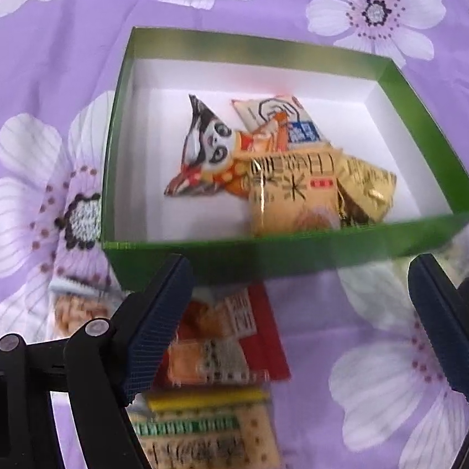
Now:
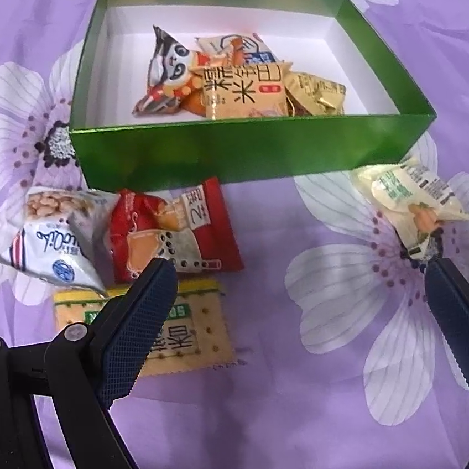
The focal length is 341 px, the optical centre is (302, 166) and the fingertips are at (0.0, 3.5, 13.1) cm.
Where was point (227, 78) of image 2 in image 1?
[276, 172]
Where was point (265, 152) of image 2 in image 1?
[316, 257]
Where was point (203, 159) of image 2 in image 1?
[247, 263]
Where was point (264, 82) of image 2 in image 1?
[315, 175]
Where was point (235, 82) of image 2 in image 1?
[285, 177]
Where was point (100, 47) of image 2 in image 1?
[126, 110]
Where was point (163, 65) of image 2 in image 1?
[200, 143]
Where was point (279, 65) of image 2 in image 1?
[330, 152]
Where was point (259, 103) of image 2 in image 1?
[310, 199]
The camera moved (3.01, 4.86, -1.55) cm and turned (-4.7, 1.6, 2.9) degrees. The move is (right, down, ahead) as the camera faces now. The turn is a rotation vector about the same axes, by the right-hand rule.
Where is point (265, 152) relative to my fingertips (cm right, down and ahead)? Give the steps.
Match in image 1: (316, 257)
Lens distortion: small
Without the rotation = (316, 257) rotated by (4.7, -1.6, -2.9) degrees = (310, 227)
Disparity in y = 227 - 152 = 75 px
Pixels from centre = 227 - 166 = 61 px
Depth = (focal length × move down - pixels from centre × move ahead) / disparity = (341 × 4.86 - 61 × (-1.55)) / 75 = (1657.26 - (-94.55)) / 75 = 1751.81 / 75 = 23.4 cm
Right of the camera = (x - centre x) × depth / focal length = (265 - 302) × 23.4 / 341 = -2.5 cm
Down from the camera = (y - centre y) × depth / focal length = (152 - 166) × 23.4 / 341 = -1.0 cm
Offset = (right, down, depth) - fingertips = (-2.5, -1.0, 23.4) - (0.0, 3.5, 13.1) = (-2.5, -4.5, 10.3) cm
If I closed now, would that point be between the fingertips? no
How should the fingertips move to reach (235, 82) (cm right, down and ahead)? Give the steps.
Match in image 1: (285, 177)
Lens distortion: small
Without the rotation = (285, 177) rotated by (4.7, -1.6, -2.9) degrees = (275, 150)
Disparity in y = 150 - 82 = 68 px
Pixels from centre = 150 - 166 = -16 px
Depth = (focal length × move down - pixels from centre × move ahead) / disparity = (341 × 4.86 - (-16) × (-1.55)) / 68 = (1657.26 - 24.8) / 68 = 1632.46 / 68 = 24.0 cm
Right of the camera ≈ -4.9 cm
Down from the camera ≈ -6.2 cm
Offset = (right, down, depth) - fingertips = (-4.9, -6.2, 24.0) - (0.0, 3.5, 13.1) = (-4.9, -9.7, 10.9) cm
If I closed now, would that point be between the fingertips? no
